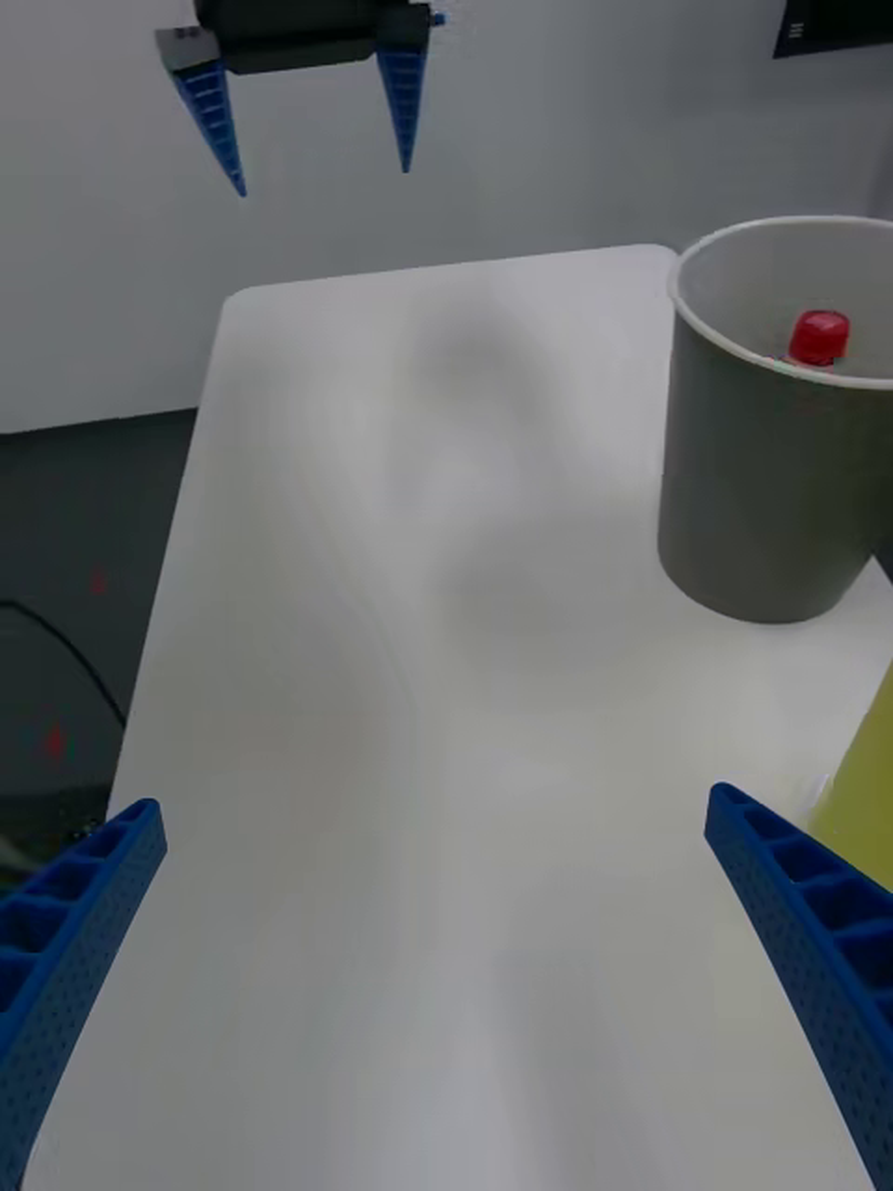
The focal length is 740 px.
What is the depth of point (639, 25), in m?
1.61
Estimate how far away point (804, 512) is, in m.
0.47
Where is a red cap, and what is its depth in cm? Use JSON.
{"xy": [813, 337], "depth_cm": 44.9}
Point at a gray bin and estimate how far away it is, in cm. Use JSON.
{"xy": [763, 486], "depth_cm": 46.7}
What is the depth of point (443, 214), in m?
1.82
